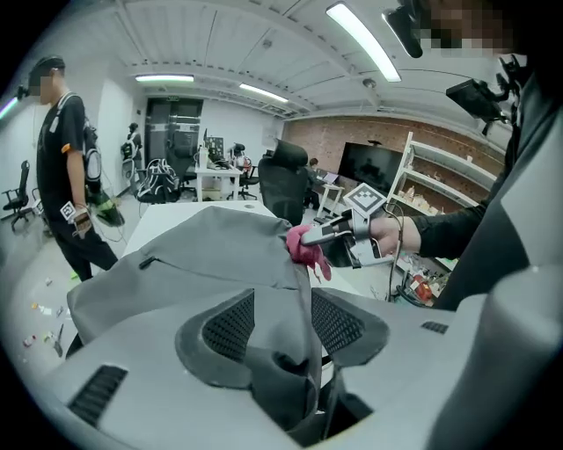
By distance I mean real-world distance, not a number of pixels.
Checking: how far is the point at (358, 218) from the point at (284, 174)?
My estimate is 78.5 centimetres.
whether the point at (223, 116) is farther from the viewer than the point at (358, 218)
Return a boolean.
True
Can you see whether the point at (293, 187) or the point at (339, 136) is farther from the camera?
The farther one is the point at (339, 136).
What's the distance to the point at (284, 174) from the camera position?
It's about 91.3 centimetres away.
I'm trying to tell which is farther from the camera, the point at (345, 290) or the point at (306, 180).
The point at (306, 180) is more distant.
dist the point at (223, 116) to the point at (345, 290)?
My estimate is 558.5 centimetres.
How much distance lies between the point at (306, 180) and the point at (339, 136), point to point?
About 291.8 centimetres, straight-line.
